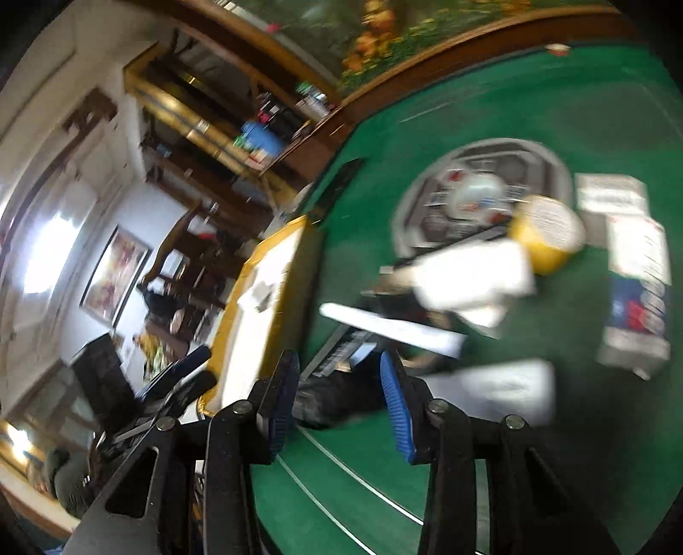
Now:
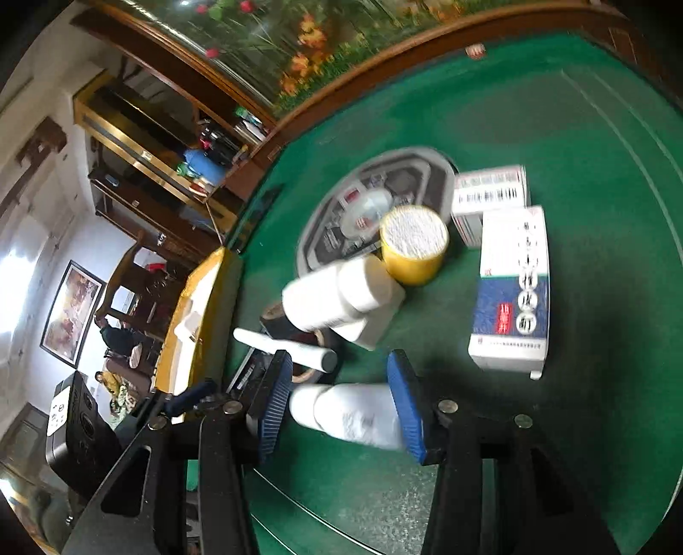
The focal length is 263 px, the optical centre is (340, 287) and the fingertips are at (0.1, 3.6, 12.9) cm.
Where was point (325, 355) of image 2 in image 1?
[458, 340]
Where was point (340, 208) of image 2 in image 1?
[442, 189]
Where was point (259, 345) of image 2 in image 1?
[360, 323]
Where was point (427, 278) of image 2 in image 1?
[556, 270]
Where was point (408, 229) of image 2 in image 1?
[552, 220]
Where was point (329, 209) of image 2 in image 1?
[428, 188]
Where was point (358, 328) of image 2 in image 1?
[495, 314]
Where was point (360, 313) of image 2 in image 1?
[506, 298]
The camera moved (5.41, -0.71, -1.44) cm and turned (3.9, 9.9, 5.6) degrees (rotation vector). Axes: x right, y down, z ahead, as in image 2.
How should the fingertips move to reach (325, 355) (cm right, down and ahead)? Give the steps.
In image 1: (458, 340)
Lens distortion: too large to triangulate
Estimated depth ~ 16.0 cm
Right of the camera ~ -0.9 cm
Down from the camera ~ 4.3 cm
Offset = (right, down, depth) - fingertips = (-0.9, 4.3, 16.0) - (0.1, 3.6, 12.9) = (-1.0, 0.7, 3.1) cm
Between the fingers? no
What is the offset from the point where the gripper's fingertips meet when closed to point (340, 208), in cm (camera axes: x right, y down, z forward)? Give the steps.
In image 1: (442, 189)
Lens distortion: too large to triangulate
Estimated depth ~ 28.5 cm
Right of the camera ~ 0.0 cm
Down from the camera ~ -8.8 cm
Offset = (right, down, depth) - fingertips = (0.0, -8.8, 28.5) - (0.1, 3.6, 12.9) = (-0.1, -12.4, 15.6) cm
Between the fingers? no
